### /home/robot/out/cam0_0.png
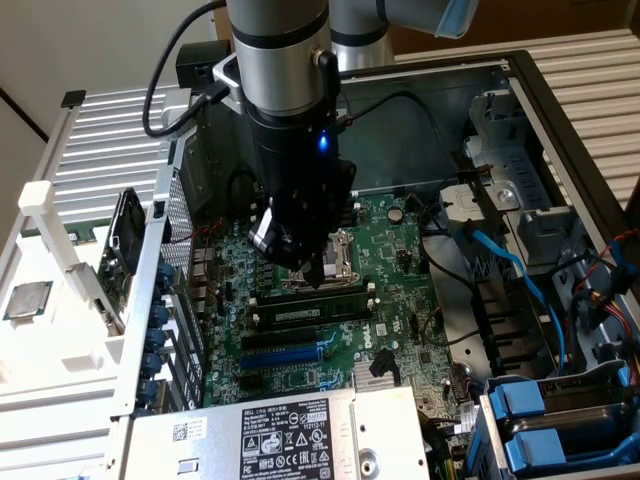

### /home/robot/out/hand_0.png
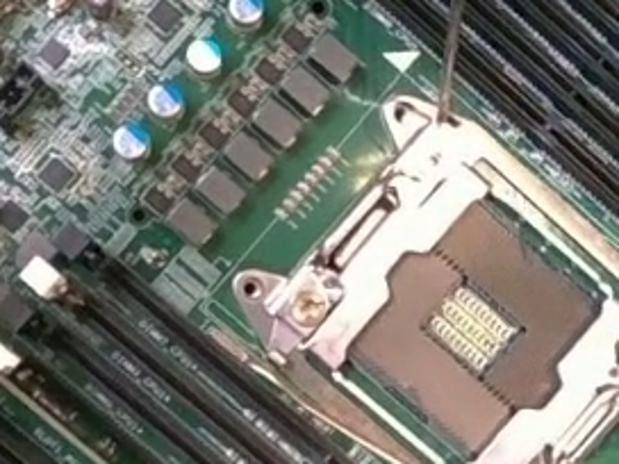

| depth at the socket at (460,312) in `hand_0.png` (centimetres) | 22.6 |
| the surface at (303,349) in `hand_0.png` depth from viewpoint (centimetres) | 21.8 |
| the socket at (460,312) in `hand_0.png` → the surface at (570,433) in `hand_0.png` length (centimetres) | 4.0 |
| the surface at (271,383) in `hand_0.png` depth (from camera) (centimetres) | 21.8 |
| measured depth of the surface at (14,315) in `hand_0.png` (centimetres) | 19.1 |
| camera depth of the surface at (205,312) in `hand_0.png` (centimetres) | 21.7 |
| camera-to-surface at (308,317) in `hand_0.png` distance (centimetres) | 21.6 |
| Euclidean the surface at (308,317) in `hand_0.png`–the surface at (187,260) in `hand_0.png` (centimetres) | 3.2 |
